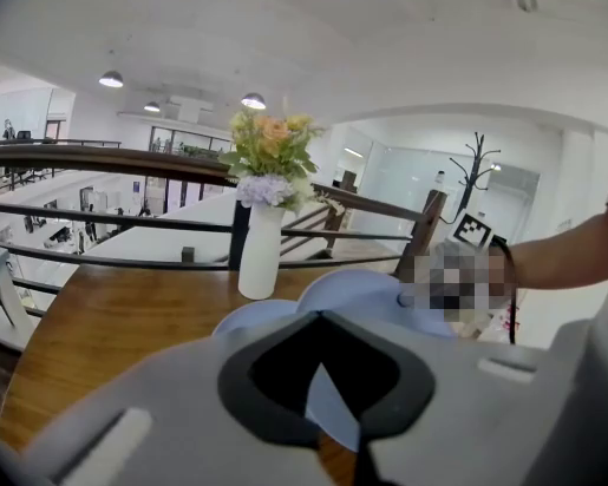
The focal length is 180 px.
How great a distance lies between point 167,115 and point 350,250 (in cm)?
666.2

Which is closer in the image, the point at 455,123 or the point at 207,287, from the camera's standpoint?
the point at 207,287

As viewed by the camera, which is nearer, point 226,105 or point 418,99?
point 418,99

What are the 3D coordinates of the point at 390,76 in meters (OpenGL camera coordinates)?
(1.066, 2.094, -1.535)

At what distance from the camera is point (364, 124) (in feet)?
10.524

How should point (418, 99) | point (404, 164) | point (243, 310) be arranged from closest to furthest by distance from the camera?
1. point (243, 310)
2. point (418, 99)
3. point (404, 164)

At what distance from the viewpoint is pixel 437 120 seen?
2421mm

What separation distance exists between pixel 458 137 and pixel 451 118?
0.387m

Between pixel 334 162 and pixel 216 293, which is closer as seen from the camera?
pixel 216 293

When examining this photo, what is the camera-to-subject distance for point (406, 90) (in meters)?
1.406

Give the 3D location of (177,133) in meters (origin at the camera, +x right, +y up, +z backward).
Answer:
(-4.358, 3.589, -4.725)

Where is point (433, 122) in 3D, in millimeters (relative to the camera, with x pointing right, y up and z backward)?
(2509, 2319, -2486)

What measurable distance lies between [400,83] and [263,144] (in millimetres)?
2393

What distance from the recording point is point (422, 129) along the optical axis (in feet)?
9.087

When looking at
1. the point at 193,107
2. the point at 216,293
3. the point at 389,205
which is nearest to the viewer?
the point at 216,293

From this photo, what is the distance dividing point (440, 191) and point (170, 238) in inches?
116.27

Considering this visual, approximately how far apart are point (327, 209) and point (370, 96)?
1.766 metres

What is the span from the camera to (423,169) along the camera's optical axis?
298.9 centimetres

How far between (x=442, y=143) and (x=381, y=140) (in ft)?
4.799

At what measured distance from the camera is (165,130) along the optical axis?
14.669 feet

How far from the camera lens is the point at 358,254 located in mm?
3189

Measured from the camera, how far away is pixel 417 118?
2705mm

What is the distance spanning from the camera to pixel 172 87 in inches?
132.21
